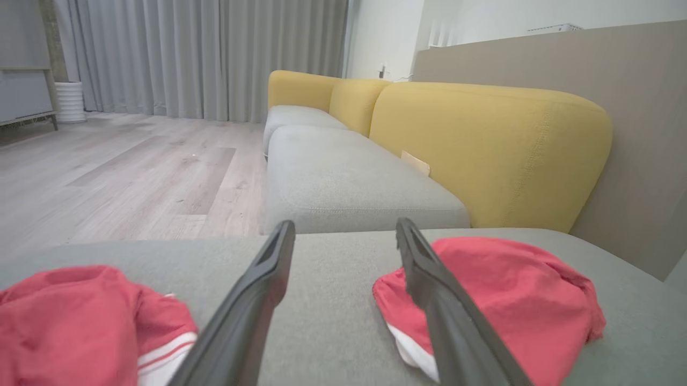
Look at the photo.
Out of the spot at pixel column 370, row 312 and the spot at pixel column 143, row 56, the one further from the camera is the spot at pixel column 143, row 56.
Looking at the spot at pixel column 162, row 28 and the spot at pixel column 459, row 254, what sits nearer the lens is the spot at pixel column 459, row 254.
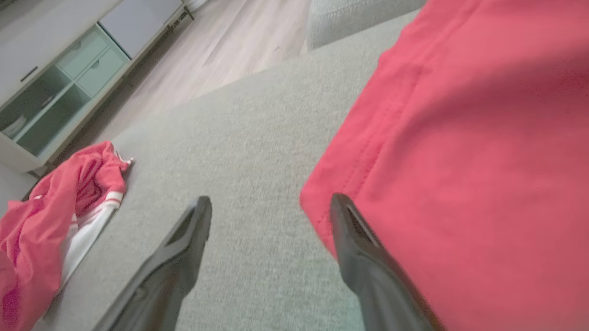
Out of the spot at pixel column 322, row 123 and the spot at pixel column 300, row 283, the one further from the camera is the spot at pixel column 322, row 123.
Looking at the spot at pixel column 323, row 264 and the spot at pixel column 152, row 40, what sits nearer the lens is the spot at pixel column 323, row 264.
